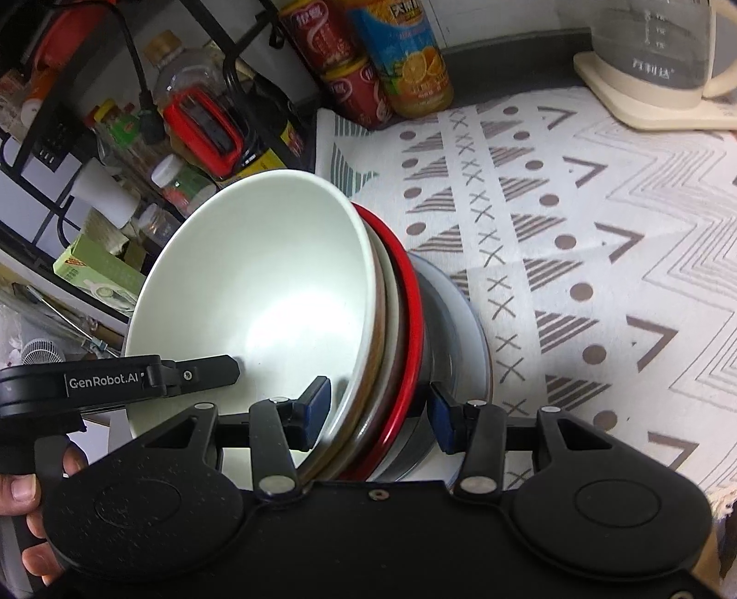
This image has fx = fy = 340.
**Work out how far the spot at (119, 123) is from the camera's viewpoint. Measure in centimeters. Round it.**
Roughly 28 centimeters from the viewpoint.

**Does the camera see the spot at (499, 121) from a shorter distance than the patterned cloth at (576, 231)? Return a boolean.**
false

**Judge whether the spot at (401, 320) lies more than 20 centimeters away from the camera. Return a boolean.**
false

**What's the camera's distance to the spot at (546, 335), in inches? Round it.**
The camera is 9 inches from the spot at (546, 335).

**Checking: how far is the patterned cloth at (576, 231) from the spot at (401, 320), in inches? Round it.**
It comes to 8 inches.

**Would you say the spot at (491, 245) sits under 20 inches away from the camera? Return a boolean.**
true

